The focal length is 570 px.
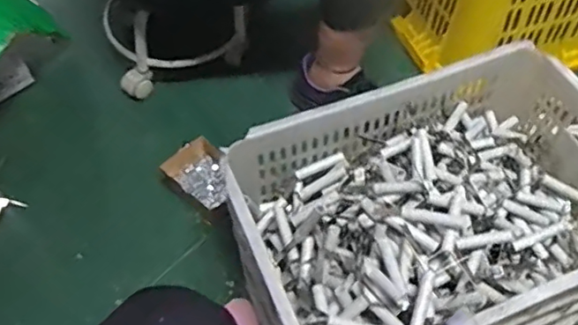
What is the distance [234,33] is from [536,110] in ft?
1.994

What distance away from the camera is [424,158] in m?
0.802

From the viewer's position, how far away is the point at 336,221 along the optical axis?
2.576 ft

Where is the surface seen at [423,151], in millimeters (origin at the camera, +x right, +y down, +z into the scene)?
(190, -15, 806)

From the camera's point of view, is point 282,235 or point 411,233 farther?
point 282,235

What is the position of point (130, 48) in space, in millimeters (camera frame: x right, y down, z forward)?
(-325, -235, 1178)

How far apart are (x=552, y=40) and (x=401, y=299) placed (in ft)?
2.545

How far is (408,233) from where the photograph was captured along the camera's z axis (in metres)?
0.722

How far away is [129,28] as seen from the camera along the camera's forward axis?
119.1cm

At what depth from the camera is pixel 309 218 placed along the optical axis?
2.530 feet

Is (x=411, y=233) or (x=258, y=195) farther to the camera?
(x=258, y=195)

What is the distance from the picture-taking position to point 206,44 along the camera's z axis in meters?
1.157

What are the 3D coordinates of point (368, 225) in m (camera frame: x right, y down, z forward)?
(0.103, 0.083, 0.741)

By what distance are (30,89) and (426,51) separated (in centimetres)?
84.1

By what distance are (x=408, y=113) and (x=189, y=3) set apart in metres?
0.424

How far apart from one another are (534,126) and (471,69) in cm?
15.5

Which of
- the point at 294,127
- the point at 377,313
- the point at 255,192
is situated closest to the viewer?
the point at 377,313

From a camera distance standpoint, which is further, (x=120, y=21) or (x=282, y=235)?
(x=120, y=21)

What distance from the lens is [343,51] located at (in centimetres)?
103.0

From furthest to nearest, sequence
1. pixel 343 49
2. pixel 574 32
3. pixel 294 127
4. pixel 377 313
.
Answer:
1. pixel 574 32
2. pixel 343 49
3. pixel 294 127
4. pixel 377 313

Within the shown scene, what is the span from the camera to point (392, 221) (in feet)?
2.307

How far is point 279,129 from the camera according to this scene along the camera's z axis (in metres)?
0.774

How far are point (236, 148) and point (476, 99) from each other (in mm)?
416
